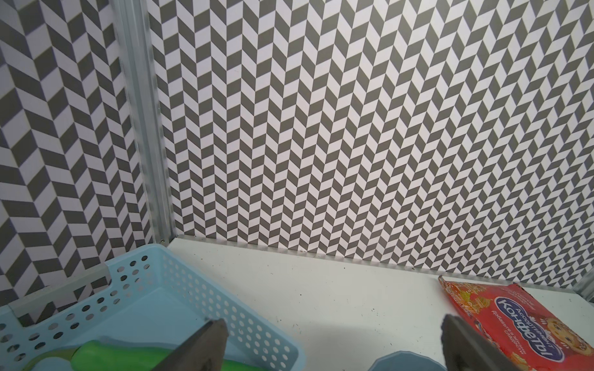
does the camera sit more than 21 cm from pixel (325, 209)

yes

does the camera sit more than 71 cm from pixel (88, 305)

no

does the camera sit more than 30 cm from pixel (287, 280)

yes

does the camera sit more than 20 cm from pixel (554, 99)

yes

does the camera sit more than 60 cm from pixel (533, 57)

no

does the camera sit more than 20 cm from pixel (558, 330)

yes

